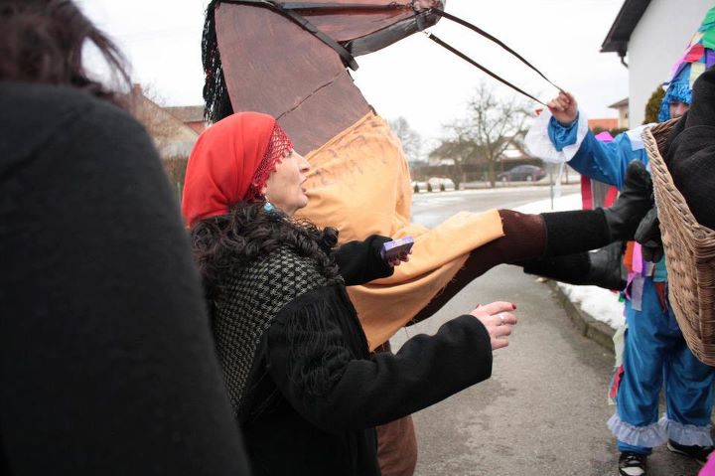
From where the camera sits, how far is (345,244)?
1.83 metres

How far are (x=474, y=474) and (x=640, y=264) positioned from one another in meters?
1.43

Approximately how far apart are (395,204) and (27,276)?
1.70 metres

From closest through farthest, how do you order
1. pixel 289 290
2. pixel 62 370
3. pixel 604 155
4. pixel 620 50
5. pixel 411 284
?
pixel 62 370, pixel 289 290, pixel 411 284, pixel 604 155, pixel 620 50

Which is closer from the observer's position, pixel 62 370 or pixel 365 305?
pixel 62 370

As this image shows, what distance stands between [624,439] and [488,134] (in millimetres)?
39941

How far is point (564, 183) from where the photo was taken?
37000 millimetres

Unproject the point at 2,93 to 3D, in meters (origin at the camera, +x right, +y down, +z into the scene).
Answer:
(-0.29, -0.12, 0.45)

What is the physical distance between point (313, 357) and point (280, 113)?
4.42 ft

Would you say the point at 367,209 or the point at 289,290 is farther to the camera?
the point at 367,209

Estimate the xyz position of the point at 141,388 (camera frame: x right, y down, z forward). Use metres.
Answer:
(-0.18, 0.13, 0.46)

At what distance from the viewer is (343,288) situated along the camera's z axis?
4.29 ft

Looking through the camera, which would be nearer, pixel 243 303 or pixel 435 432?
pixel 243 303

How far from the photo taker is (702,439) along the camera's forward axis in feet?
9.42

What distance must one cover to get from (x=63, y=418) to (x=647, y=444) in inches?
122

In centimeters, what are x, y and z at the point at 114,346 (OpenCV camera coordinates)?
(-20, 9, 45)

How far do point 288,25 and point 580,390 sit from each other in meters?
3.20

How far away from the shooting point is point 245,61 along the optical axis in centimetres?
229

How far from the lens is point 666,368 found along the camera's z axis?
294 centimetres

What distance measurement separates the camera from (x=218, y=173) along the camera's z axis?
56.5 inches

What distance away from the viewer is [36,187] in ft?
1.42

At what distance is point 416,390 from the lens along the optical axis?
1.11 meters

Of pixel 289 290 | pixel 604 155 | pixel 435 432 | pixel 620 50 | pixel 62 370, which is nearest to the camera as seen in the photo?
pixel 62 370
